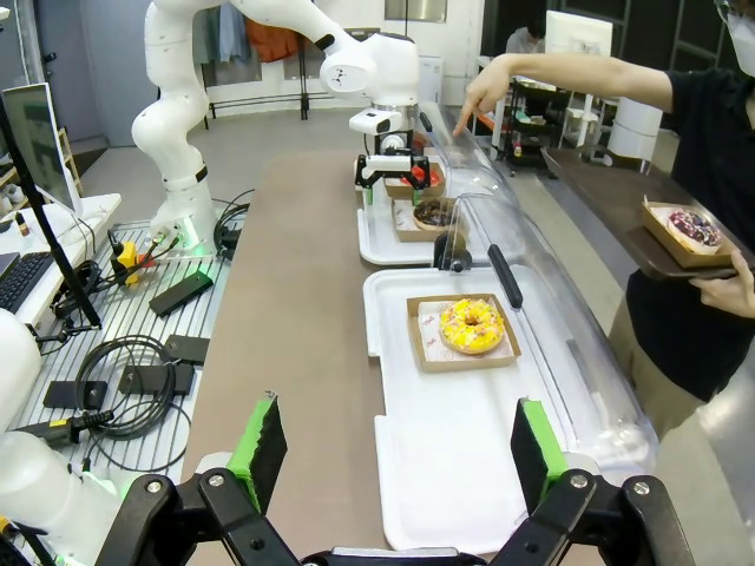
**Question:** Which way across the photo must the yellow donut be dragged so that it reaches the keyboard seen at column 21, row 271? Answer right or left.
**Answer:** left

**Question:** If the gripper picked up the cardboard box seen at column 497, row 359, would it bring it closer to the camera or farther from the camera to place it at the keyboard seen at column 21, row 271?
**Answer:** farther

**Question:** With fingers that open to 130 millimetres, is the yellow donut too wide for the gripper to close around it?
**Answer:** no

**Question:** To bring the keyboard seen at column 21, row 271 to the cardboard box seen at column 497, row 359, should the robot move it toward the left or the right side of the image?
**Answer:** right

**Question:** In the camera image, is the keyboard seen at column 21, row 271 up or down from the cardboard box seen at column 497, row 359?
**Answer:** up

